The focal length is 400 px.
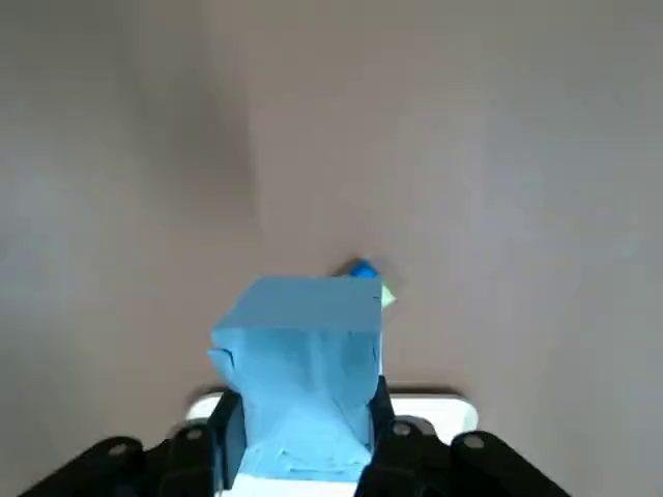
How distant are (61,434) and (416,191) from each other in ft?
1.474

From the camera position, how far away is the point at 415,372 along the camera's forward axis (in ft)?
1.322

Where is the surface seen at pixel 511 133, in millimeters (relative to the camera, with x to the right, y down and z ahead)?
(141, -93, 316)

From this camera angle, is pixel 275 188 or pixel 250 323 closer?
pixel 250 323

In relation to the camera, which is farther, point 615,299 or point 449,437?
point 449,437

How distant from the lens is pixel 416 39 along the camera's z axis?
0.954 ft

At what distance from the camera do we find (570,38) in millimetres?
292

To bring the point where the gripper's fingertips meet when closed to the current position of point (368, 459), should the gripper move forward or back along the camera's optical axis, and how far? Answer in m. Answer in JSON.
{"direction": "back", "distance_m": 0.019}

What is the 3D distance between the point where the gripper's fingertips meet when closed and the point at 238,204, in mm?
215

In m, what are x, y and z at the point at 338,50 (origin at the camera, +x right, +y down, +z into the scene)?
(0.004, -0.147, 0.293)

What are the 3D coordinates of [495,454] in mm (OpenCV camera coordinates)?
(39, 49, 96)

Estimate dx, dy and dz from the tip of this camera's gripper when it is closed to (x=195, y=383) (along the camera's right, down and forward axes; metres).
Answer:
(-0.131, 0.081, 0.250)

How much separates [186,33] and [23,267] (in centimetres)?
25.2

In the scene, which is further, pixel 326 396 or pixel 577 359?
pixel 577 359

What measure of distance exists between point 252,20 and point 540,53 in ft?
0.697

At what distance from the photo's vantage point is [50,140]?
31.4 cm

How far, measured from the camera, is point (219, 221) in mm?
341

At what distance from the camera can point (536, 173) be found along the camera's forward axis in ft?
1.079

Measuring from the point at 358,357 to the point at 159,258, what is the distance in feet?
0.919

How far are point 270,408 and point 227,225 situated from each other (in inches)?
9.15

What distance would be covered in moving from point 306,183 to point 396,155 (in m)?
0.076

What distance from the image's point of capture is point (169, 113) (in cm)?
30.8

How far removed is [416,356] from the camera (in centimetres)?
39.6

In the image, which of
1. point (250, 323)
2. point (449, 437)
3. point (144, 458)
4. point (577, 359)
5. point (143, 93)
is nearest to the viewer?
point (144, 458)

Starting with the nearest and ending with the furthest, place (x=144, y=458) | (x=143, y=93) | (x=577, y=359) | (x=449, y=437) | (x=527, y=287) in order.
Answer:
1. (x=144, y=458)
2. (x=143, y=93)
3. (x=527, y=287)
4. (x=577, y=359)
5. (x=449, y=437)

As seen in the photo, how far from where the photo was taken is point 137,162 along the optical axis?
12.66 inches

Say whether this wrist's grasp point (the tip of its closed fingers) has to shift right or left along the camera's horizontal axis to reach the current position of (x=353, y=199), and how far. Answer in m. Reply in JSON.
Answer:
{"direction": "right", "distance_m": 0.026}
